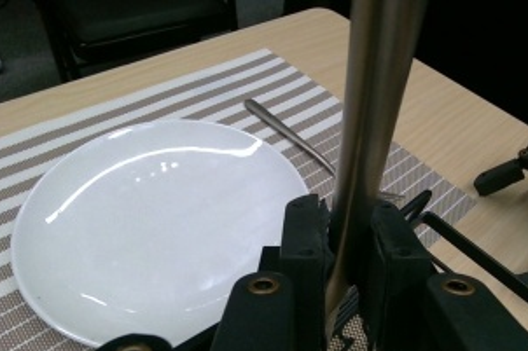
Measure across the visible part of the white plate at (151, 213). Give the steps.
Actual size ≈ 19.5 cm
Opposite edges: (63, 333), (226, 127)
Apparent size = √((226 − 63)² + (333 − 127)²) = 263 px
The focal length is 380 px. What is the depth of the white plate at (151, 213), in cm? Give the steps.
Distance from the camera = focal length × actual size / apparent size = 380 × 19.5 / 263 = 28.2 cm
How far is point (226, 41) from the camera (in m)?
0.454
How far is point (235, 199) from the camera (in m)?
0.300
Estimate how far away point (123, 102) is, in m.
0.364
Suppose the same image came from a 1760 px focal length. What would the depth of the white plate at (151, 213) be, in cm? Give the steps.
Distance from the camera = focal length × actual size / apparent size = 1760 × 19.5 / 263 = 130.5 cm
